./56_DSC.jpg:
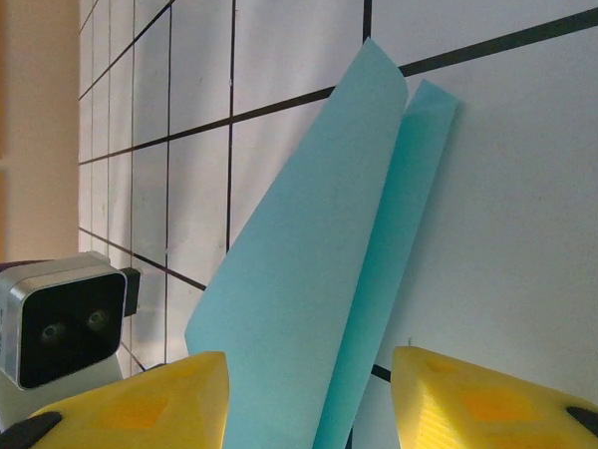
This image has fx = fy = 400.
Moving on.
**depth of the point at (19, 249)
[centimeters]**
I'd say 62.0cm.

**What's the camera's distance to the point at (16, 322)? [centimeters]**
That's 14.2cm.

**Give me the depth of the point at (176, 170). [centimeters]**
Its depth is about 28.2cm.

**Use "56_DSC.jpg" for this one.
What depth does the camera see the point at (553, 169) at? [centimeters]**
Depth: 9.2cm.

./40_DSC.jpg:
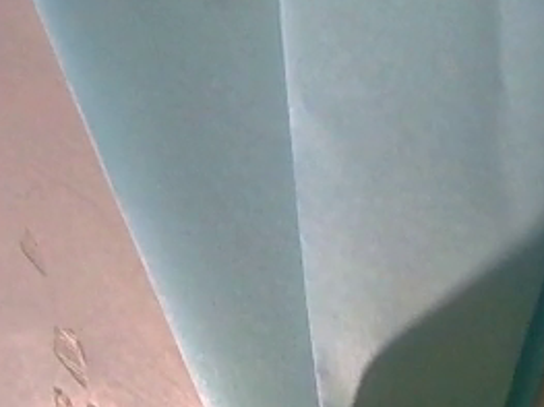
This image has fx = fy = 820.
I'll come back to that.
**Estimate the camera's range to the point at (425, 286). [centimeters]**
I'd estimate 7.7cm.

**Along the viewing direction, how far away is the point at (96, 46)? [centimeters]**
10.4cm from the camera.

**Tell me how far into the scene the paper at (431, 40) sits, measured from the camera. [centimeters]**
About 7.0cm.

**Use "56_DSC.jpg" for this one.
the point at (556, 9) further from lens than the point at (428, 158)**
No.

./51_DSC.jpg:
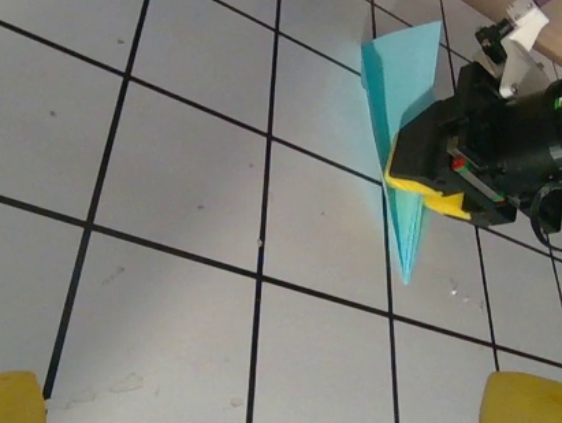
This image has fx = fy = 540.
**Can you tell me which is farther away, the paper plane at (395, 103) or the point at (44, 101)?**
The paper plane at (395, 103).

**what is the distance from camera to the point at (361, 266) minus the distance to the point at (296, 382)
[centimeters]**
Approximately 6.4cm.

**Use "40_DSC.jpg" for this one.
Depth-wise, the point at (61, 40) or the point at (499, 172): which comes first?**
Pretty sure it's the point at (499, 172).

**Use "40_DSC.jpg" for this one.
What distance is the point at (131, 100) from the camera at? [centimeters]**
It's about 10.2cm away.

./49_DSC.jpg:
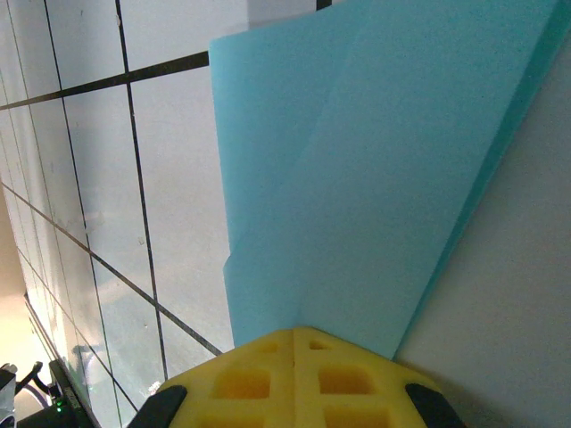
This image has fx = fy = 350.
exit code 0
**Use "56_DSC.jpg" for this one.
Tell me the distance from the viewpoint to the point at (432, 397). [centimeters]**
The point at (432, 397) sits about 6.6cm away.

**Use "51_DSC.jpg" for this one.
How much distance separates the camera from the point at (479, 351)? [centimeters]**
39.0cm.

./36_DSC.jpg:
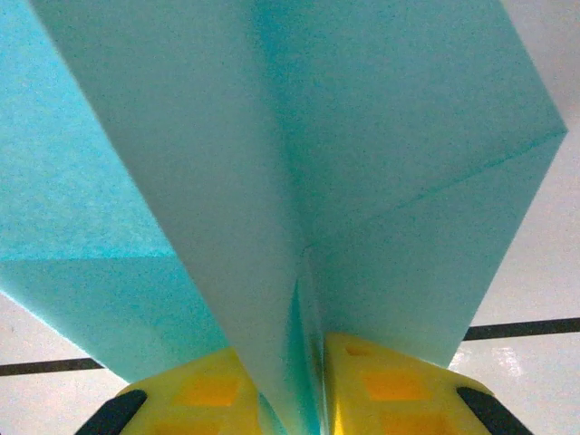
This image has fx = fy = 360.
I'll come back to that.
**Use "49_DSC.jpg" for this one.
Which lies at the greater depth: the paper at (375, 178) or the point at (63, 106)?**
The point at (63, 106), it's more distant.

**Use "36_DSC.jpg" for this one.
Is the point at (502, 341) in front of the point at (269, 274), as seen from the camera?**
No.

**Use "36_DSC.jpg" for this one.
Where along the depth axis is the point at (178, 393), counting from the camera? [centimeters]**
About 6.5cm from the camera.

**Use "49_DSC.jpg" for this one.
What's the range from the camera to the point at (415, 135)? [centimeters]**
Roughly 6.1cm.

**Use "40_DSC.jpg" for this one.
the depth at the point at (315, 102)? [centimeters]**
About 8.0cm from the camera.

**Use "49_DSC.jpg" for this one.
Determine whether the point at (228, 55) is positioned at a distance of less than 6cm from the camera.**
No.

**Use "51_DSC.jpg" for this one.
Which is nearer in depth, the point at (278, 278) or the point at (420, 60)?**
Looks like the point at (278, 278).

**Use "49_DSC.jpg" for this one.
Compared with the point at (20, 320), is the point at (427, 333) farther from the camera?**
No.

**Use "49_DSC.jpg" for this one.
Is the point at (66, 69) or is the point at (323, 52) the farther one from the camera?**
The point at (66, 69) lies farther out.

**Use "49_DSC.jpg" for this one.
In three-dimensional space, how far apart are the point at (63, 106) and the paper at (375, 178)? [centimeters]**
Around 21.4cm.

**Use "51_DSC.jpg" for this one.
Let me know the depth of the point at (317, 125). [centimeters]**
That's 39.1cm.

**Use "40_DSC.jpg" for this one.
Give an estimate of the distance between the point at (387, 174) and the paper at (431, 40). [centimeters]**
Approximately 1.3cm.

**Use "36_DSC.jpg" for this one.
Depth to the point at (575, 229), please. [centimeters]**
8.3cm from the camera.

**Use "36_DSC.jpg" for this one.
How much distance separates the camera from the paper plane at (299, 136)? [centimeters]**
It's roughly 7.7cm from the lens.

